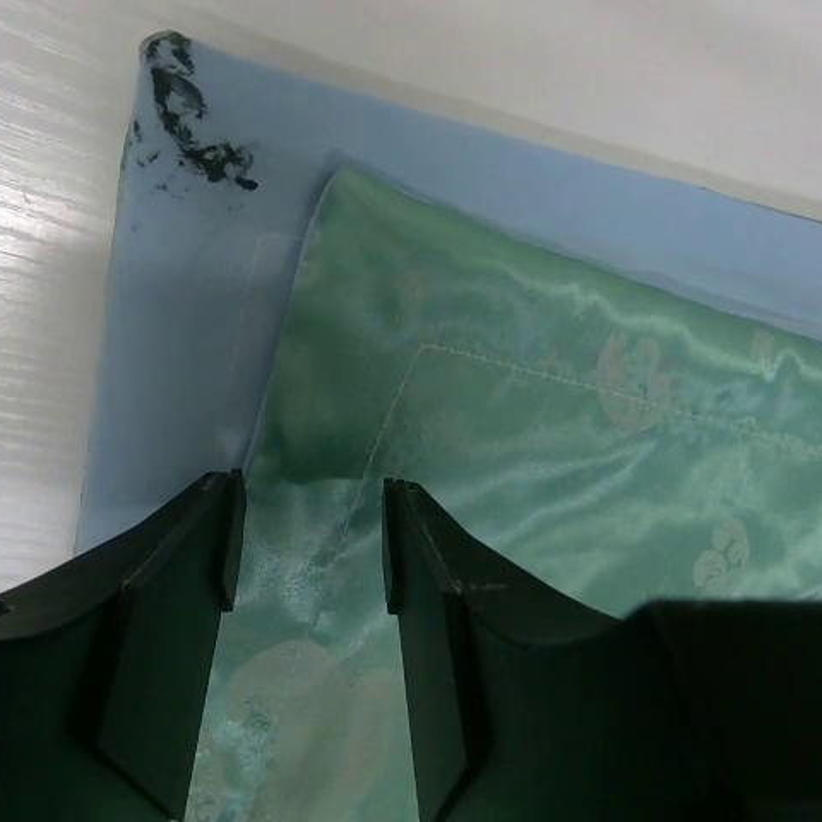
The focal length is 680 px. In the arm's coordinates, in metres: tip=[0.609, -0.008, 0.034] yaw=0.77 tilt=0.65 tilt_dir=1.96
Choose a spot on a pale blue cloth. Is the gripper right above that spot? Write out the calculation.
Pale blue cloth: pixel (182, 343)
Going straight down, the gripper lands at: (301, 481)
Error right in the image: about -0.025 m
Error up in the image: about 0.034 m
Image right, in the arm's axes = (cos(yaw), sin(yaw)) = (cos(0.77), sin(0.77)) = (0.718, 0.696)
Image up, in the arm's axes = (-sin(yaw), cos(yaw)) = (-0.696, 0.718)
Move = error right * image right + error up * image up = -0.025 * (0.718, 0.696) + 0.034 * (-0.696, 0.718) = (-0.042, 0.007) m
Goal = tip + move = (0.609, -0.008) + (-0.042, 0.007) = (0.567, -0.001) m
Distance to move = sqrt((-0.042)^2 + 0.007^2) = 0.043 m
Lined up (within 0.02 m)? 0.043 >= 0.02, so no
